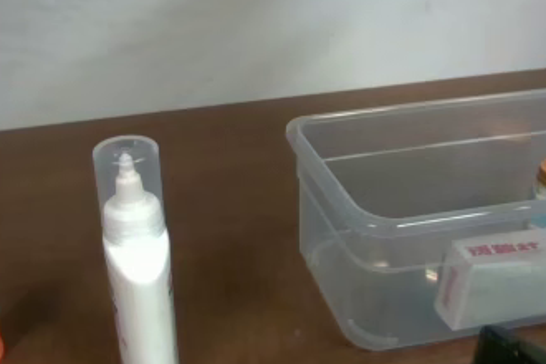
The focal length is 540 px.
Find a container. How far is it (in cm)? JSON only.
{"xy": [417, 169], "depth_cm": 39.6}
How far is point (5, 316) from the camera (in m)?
0.354
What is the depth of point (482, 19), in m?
0.674
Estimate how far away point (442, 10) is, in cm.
65.7
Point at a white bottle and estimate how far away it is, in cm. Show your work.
Position in the image: (134, 224)
Edges: (111, 282), (170, 276)
Span in pixels = sqrt((170 - 111)^2 + (282 - 276)^2) = 59 px
Physical span: about 2.7 cm
Depth = focal length * physical span / span in pixels = 540 * 2.7 / 59 = 24.7 cm
